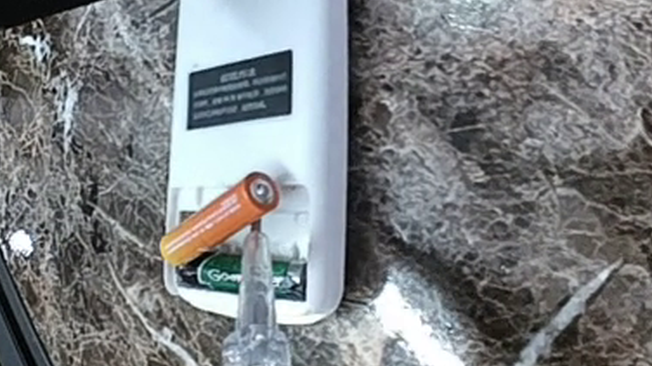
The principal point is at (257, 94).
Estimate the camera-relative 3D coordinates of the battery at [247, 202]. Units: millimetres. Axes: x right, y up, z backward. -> -2, -25, -136
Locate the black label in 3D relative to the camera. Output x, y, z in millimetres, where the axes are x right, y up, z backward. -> -1, 2, -156
